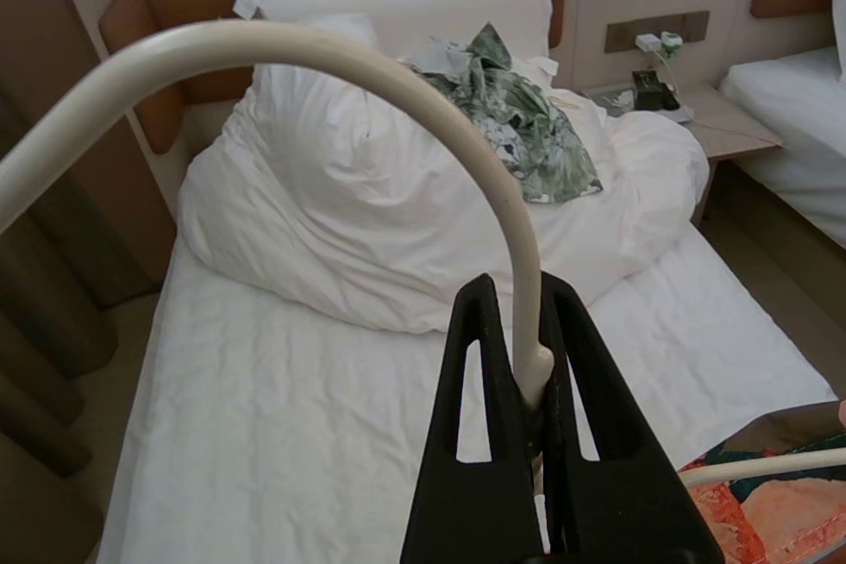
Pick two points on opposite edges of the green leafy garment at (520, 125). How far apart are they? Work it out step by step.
True size ~ 37.7 cm
Edge pixels: (446, 41), (583, 196)
Size in pixels = sqrt((583 - 446)**2 + (196 - 41)**2) = 207 px
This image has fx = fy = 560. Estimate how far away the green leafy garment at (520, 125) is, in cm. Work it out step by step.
Distance = focal length * true size / size in pixels = 560 * 37.7 / 207 = 102.0 cm
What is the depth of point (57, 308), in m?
1.581
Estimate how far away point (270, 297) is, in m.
1.172
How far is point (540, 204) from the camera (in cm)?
98.0
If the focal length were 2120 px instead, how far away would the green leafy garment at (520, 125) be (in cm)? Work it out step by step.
Distance = focal length * true size / size in pixels = 2120 * 37.7 / 207 = 386.1 cm
